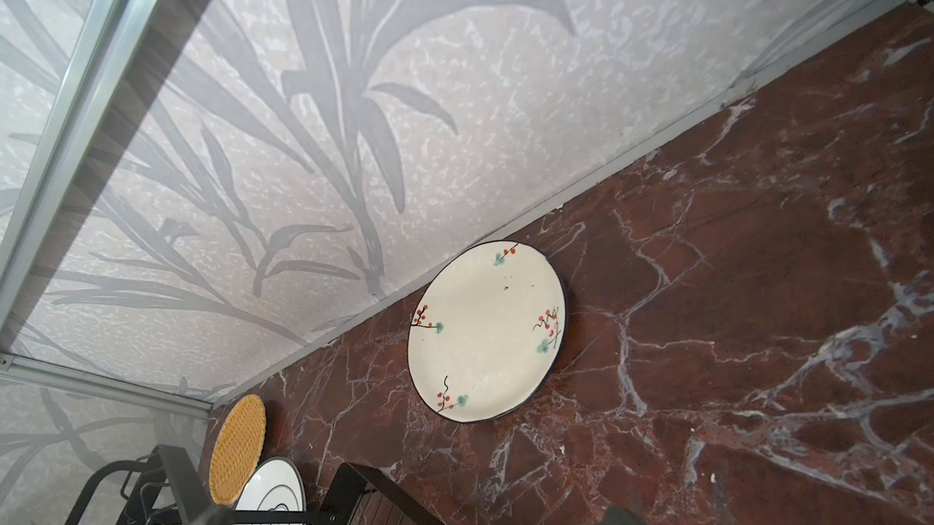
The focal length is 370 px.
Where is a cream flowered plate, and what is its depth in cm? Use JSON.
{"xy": [485, 337], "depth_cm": 41.1}
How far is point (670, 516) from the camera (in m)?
0.260
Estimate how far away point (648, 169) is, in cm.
36.5
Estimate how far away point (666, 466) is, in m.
0.272
